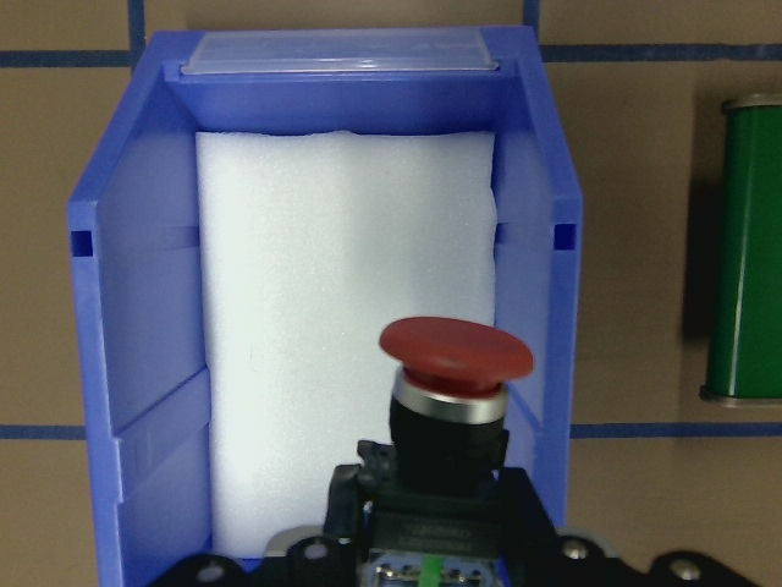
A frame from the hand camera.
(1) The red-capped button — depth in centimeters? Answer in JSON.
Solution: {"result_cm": 13.1}
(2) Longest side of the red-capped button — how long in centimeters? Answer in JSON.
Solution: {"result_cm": 3.7}
